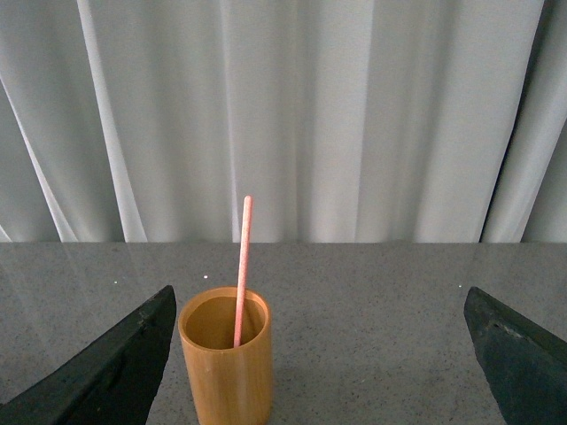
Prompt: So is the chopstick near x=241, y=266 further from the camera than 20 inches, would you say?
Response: No

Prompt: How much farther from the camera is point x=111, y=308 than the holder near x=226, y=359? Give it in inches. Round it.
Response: Roughly 9 inches farther from the camera.

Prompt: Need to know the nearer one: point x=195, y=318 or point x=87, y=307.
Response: Point x=195, y=318, it seems.

